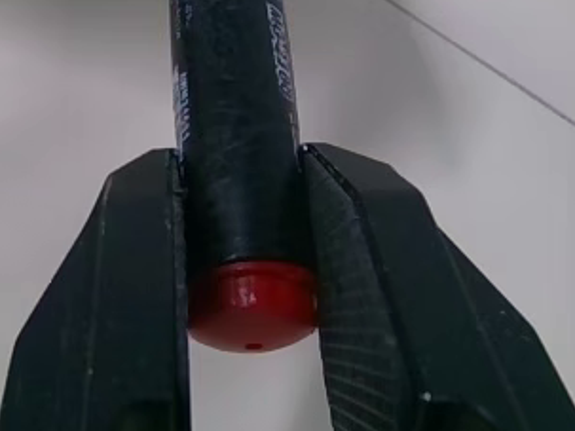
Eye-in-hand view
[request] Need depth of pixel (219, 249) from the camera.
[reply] Around 0.090 meters
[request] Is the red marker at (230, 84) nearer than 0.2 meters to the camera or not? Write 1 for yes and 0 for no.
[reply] 1
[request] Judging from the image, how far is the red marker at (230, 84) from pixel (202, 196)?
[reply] Around 0.017 meters
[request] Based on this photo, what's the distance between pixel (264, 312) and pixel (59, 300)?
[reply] Around 0.028 meters
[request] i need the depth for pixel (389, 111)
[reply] Around 0.241 meters
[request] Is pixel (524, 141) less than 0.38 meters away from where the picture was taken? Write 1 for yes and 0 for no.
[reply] 1
